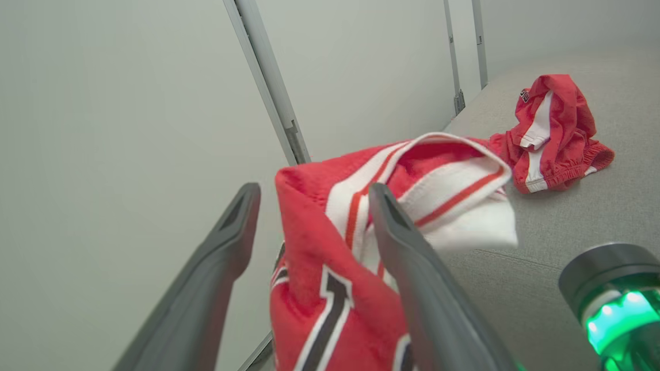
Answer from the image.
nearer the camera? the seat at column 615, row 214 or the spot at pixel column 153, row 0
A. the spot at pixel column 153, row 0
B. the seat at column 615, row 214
B.
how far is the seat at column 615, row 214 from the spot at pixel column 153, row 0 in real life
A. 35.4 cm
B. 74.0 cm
B.
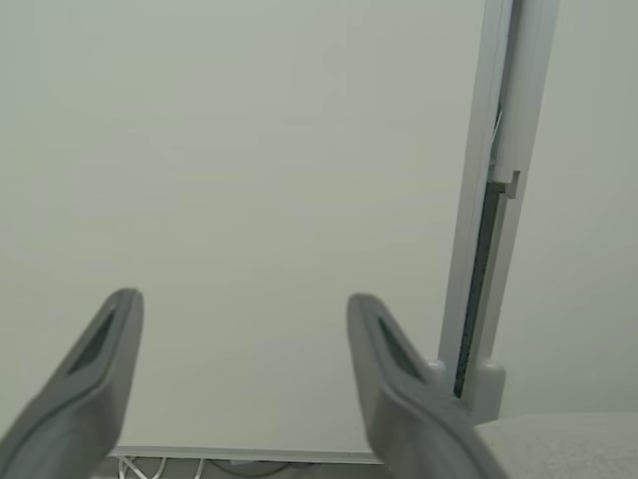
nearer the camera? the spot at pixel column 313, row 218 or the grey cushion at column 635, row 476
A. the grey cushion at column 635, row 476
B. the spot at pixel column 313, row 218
A.
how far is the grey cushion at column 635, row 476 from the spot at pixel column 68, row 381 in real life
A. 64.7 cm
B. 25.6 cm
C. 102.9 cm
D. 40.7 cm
D.
